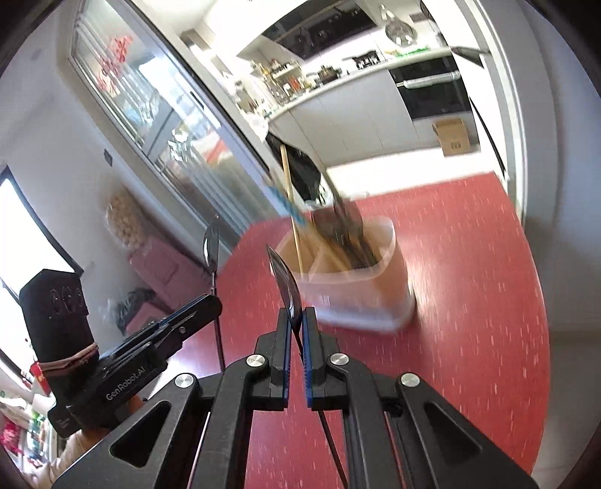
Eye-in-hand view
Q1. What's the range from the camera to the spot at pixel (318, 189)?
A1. 103.4 centimeters

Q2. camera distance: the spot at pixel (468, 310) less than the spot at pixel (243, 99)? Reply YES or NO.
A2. YES

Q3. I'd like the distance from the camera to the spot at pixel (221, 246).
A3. 128.2 centimeters

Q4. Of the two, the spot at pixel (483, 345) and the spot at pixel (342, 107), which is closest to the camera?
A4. the spot at pixel (483, 345)

